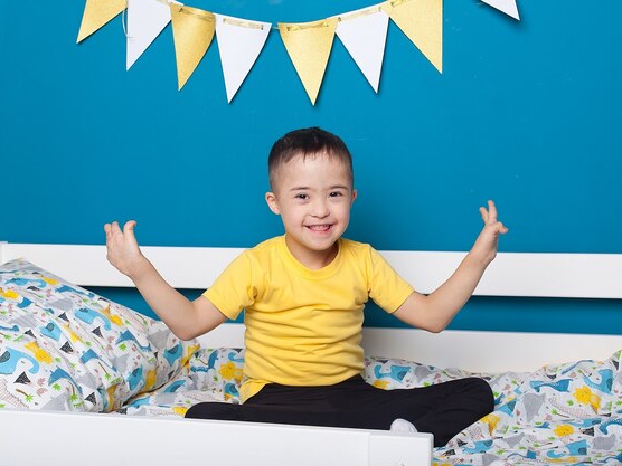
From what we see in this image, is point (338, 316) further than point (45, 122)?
No

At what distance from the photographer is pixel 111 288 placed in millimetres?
2170

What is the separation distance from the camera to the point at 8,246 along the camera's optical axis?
209cm

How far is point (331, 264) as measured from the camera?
1612 mm

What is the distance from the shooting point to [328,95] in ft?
6.72

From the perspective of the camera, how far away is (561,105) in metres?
1.96

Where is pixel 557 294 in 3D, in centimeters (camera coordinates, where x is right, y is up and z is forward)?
(51, -13, 188)

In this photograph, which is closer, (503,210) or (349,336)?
(349,336)

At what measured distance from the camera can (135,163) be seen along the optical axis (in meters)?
2.15

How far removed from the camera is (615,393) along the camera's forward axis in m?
1.60

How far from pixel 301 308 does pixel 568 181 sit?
74 cm

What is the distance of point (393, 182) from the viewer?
2.03 metres

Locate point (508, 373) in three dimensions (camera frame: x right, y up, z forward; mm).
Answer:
(381, -272, 1752)

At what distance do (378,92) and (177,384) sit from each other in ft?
2.57

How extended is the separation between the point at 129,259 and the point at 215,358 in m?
0.63

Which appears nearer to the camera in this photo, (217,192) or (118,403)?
(118,403)

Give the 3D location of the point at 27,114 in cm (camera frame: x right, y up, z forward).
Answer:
(-69, 29, 220)

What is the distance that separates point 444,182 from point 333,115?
29 centimetres

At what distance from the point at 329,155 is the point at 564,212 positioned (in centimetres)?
68

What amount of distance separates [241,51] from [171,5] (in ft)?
0.67

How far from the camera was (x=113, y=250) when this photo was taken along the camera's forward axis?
130cm
